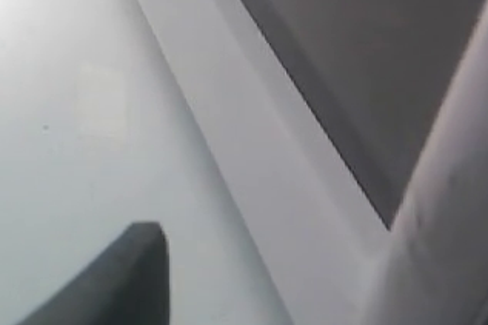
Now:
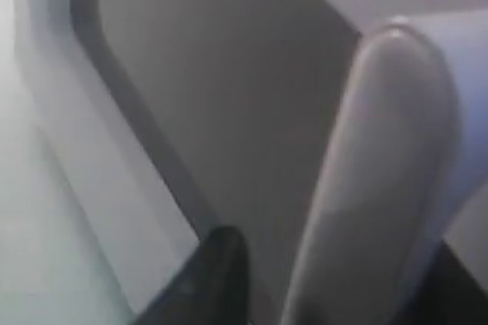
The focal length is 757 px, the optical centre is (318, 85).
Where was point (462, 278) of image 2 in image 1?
on the gripper
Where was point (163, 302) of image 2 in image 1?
on the gripper
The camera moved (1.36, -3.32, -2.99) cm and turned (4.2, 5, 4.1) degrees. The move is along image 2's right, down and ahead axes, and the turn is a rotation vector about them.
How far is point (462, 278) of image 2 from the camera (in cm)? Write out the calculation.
Same point in image 1: it moves with the camera, so can't triangulate
Depth ~ 9.8 cm
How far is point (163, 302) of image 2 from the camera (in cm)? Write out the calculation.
Same point in image 1: it moves with the camera, so can't triangulate
Depth ~ 9.1 cm
